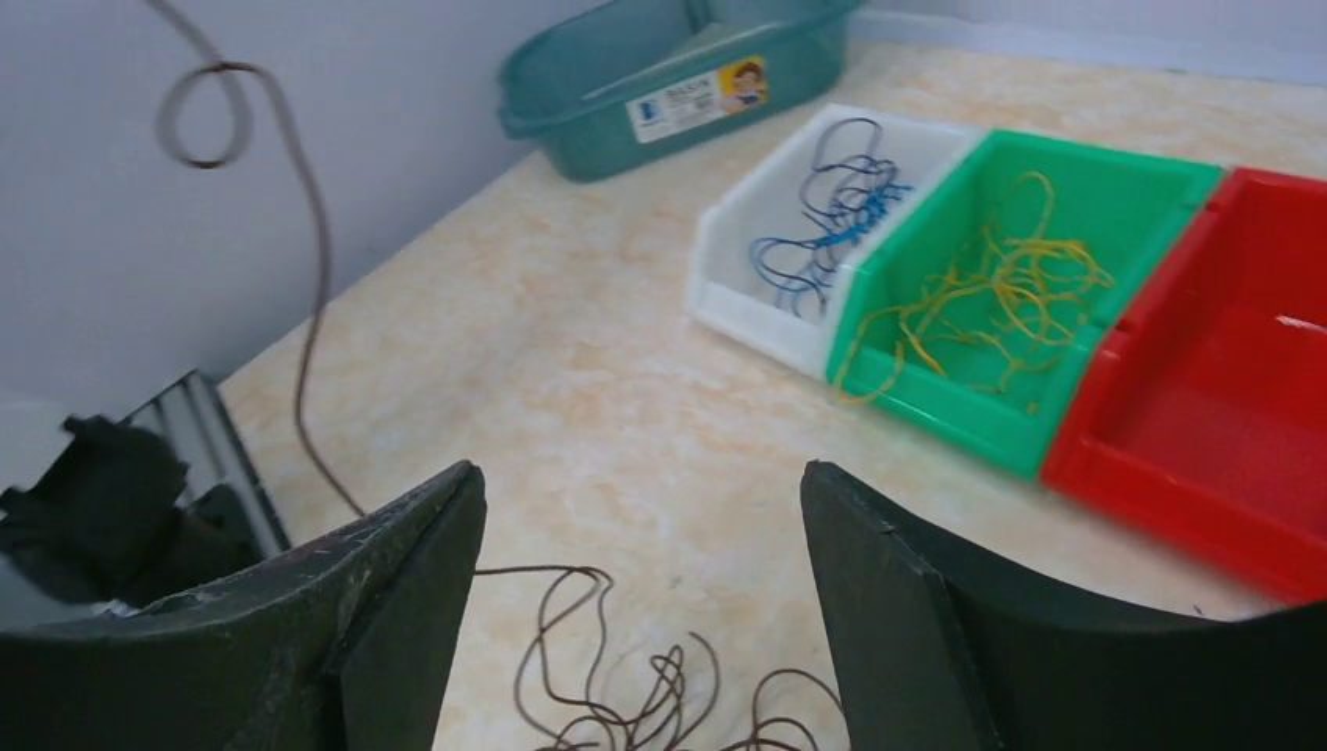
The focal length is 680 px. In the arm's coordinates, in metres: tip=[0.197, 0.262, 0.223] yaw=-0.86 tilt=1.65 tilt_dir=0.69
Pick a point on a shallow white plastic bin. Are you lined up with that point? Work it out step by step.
Shallow white plastic bin: at (739, 304)
Where the gripper would land, going straight down: below the image
Gap right in the image ~ 0.007 m
Gap up in the image ~ 0.247 m
Image right, in the arm's axes = (cos(yaw), sin(yaw)) = (cos(-0.86), sin(-0.86)) = (0.652, -0.758)
Image up, in the arm's axes = (-sin(yaw), cos(yaw)) = (0.758, 0.652)
Move = gap right * image right + gap up * image up = 0.007 * (0.652, -0.758) + 0.247 * (0.758, 0.652) = (0.192, 0.156) m
Goal = tip + move = (0.197, 0.262) + (0.192, 0.156) = (0.389, 0.418) m
Length of the move = sqrt(0.192**2 + 0.156**2) = 0.247 m
Lined up (within 0.02 m)? 0.247 >= 0.02, so no
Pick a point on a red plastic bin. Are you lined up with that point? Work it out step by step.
Red plastic bin: at (1191, 441)
Where the gripper would land, going straight down: below the image
Gap right in the image ~ 0.212 m
Gap up in the image ~ 0.117 m
Image right, in the arm's axes = (cos(yaw), sin(yaw)) = (cos(-0.86), sin(-0.86)) = (0.652, -0.758)
Image up, in the arm's axes = (-sin(yaw), cos(yaw)) = (0.758, 0.652)
Move = gap right * image right + gap up * image up = 0.212 * (0.652, -0.758) + 0.117 * (0.758, 0.652) = (0.227, -0.084) m
Goal = tip + move = (0.197, 0.262) + (0.227, -0.084) = (0.424, 0.178) m
Length of the move = sqrt(0.227**2 + (-0.084)**2) = 0.242 m
Lined up (within 0.02 m)? 0.242 >= 0.02, so no
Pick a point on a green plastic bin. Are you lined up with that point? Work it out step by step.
Green plastic bin: at (1130, 196)
Where the gripper would land, going straight down: below the image
Gap right in the image ~ 0.226 m
Gap up in the image ~ 0.234 m
Image right, in the arm's axes = (cos(yaw), sin(yaw)) = (cos(-0.86), sin(-0.86)) = (0.652, -0.758)
Image up, in the arm's axes = (-sin(yaw), cos(yaw)) = (0.758, 0.652)
Move = gap right * image right + gap up * image up = 0.226 * (0.652, -0.758) + 0.234 * (0.758, 0.652) = (0.325, -0.019) m
Goal = tip + move = (0.197, 0.262) + (0.325, -0.019) = (0.522, 0.243) m
Length of the move = sqrt(0.325**2 + (-0.019)**2) = 0.326 m
Lined up (within 0.02 m)? 0.326 >= 0.02, so no
